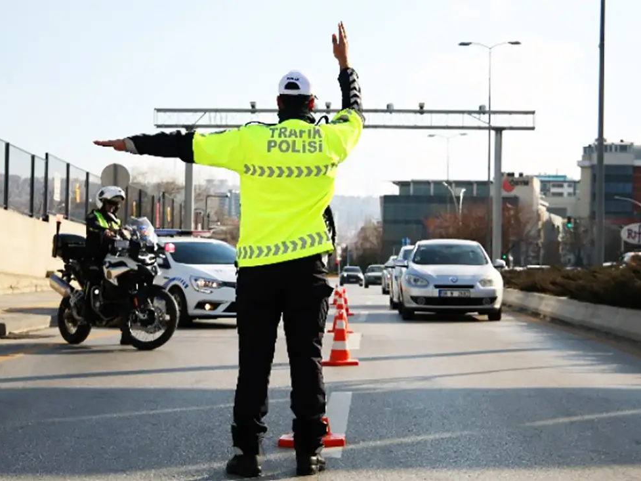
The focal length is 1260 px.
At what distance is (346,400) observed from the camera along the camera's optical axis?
388 inches

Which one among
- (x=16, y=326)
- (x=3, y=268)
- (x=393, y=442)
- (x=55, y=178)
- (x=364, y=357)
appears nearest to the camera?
(x=393, y=442)

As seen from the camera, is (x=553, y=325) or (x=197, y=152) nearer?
(x=197, y=152)

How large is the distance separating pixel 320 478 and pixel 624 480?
5.17ft

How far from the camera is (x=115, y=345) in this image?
15308 millimetres

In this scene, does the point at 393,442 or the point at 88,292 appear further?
the point at 88,292

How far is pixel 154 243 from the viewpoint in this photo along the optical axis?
14706mm

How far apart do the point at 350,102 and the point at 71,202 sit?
32123 mm

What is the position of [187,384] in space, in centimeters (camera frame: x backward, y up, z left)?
(-1095, -125, 116)

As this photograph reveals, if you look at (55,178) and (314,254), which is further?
(55,178)

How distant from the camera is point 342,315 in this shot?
13.9m

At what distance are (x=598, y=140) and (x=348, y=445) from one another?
25.4m

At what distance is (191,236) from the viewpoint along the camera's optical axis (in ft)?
73.7

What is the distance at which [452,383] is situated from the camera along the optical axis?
11.3 m

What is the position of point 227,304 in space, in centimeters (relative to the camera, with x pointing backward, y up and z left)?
(-1950, -98, 143)

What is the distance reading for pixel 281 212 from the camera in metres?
6.51

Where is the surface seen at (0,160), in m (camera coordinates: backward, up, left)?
(-29.76, 1.89, 7.53)

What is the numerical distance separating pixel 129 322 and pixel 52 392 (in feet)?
13.6

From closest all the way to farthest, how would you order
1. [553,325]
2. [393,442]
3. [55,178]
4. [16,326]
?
1. [393,442]
2. [16,326]
3. [553,325]
4. [55,178]

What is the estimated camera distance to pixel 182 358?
13.7 m

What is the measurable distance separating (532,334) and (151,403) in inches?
425

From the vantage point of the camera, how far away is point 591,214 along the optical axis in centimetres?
7385

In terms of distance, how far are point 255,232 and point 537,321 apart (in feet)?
60.5
